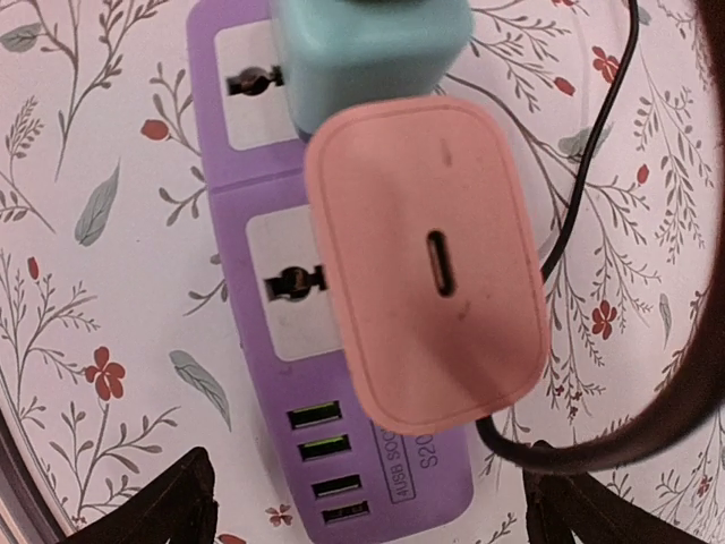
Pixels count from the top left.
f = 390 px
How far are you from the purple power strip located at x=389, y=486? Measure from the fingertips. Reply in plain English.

The distance separating the purple power strip located at x=389, y=486 from the fingertips is 0.8 cm.

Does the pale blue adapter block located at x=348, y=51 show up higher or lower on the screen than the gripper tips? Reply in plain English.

The pale blue adapter block located at x=348, y=51 is higher in the frame.

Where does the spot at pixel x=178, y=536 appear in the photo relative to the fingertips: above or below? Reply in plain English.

In the photo, the spot at pixel x=178, y=536 is below the fingertips.

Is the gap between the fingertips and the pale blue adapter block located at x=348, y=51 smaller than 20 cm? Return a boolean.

True

